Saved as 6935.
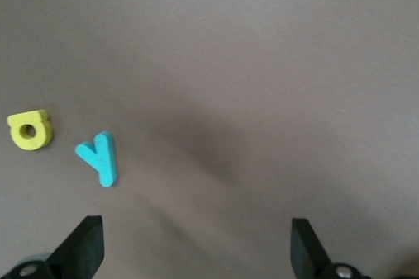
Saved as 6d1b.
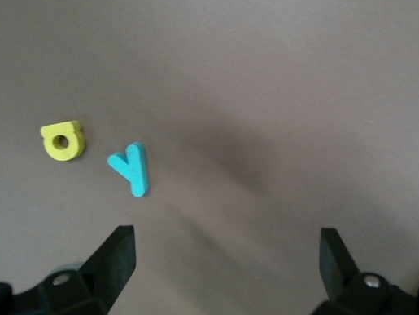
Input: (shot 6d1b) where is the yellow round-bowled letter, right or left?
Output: left
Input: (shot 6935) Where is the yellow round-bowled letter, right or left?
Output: left
